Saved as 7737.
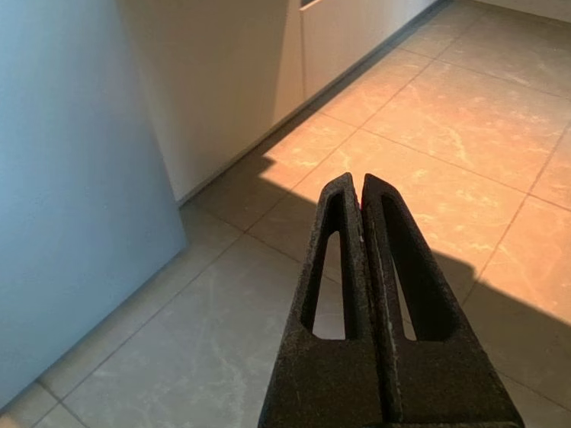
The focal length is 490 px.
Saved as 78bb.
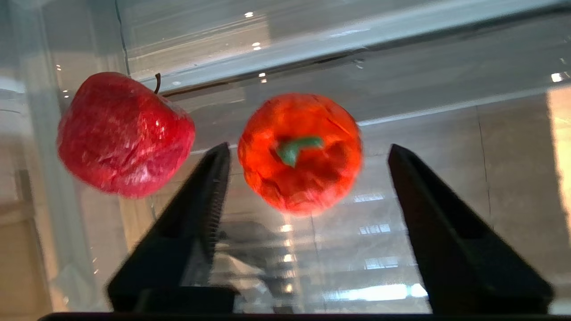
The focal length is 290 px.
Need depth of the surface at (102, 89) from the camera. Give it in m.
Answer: around 0.17 m
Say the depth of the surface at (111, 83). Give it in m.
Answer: around 0.18 m
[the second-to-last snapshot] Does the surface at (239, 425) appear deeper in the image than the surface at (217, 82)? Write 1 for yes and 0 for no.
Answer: 0
